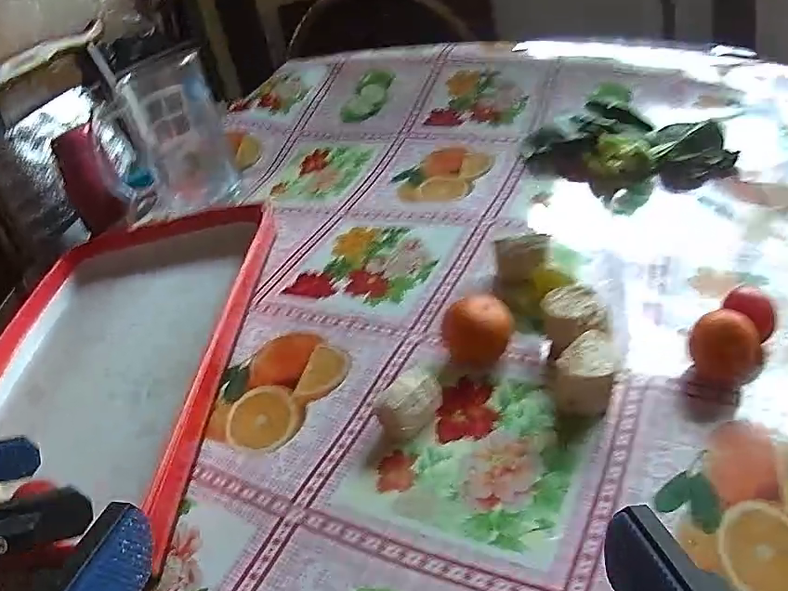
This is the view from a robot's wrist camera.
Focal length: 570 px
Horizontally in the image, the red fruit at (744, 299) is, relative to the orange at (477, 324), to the right.
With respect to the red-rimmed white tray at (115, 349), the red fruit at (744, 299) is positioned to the right in the frame.
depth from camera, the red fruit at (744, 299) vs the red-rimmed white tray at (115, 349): closer
